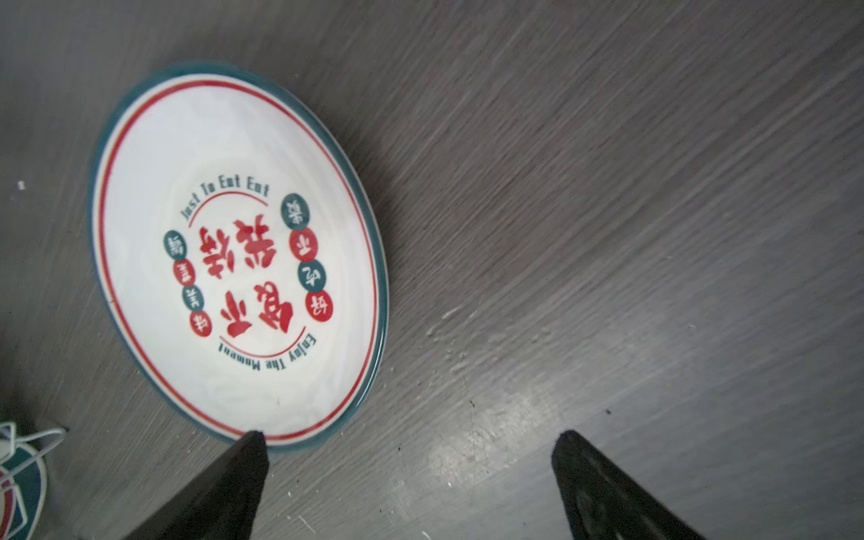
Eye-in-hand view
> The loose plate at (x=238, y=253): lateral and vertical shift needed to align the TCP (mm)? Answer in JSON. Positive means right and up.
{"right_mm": -105, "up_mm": 19}
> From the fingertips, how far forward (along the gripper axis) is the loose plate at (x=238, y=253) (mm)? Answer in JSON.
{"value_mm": 98}
